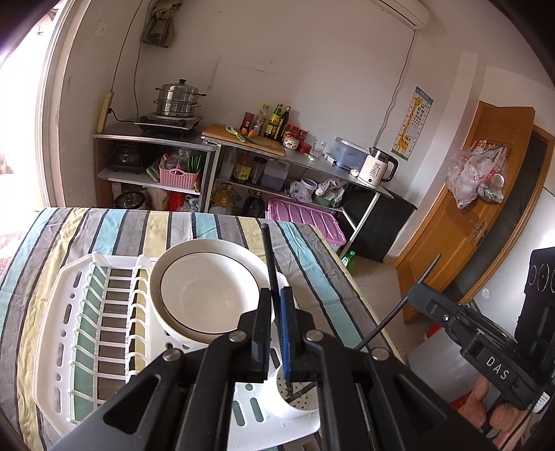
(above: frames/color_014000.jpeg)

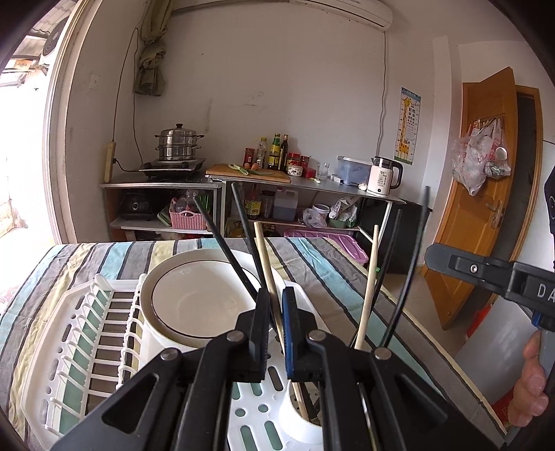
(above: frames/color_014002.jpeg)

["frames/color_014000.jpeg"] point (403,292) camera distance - 164.3 cm
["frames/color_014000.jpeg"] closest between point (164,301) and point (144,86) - point (164,301)
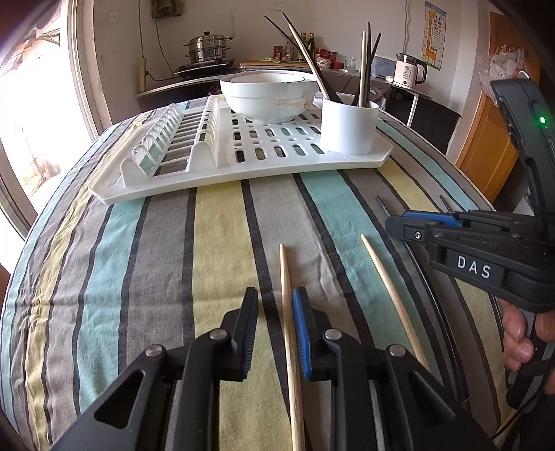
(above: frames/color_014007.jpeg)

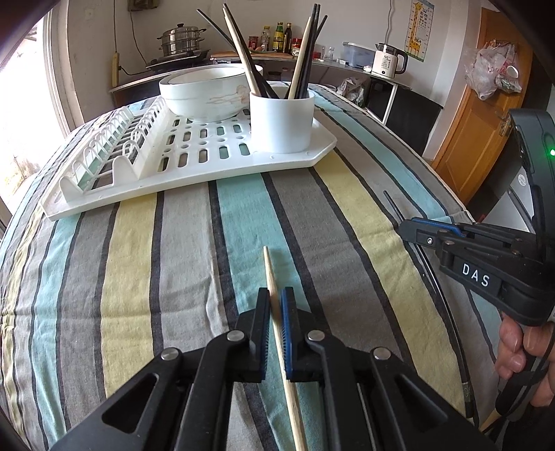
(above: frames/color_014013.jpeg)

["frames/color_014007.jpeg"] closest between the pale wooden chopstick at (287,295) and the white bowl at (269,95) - the pale wooden chopstick
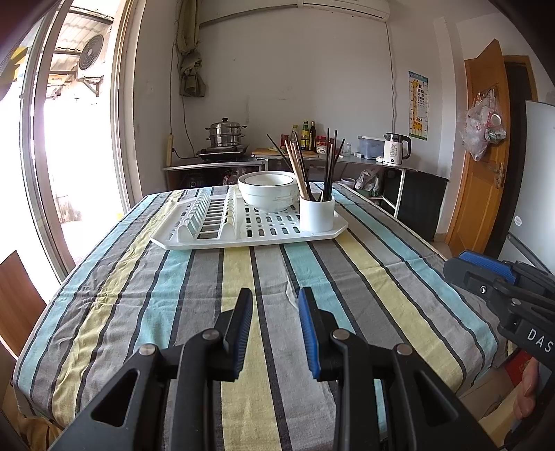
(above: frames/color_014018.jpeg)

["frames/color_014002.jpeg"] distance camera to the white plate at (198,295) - 23.1 cm
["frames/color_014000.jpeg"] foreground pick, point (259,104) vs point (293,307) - point (293,307)
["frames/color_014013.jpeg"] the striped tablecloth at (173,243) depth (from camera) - 15.1 cm
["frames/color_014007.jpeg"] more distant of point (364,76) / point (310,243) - point (364,76)
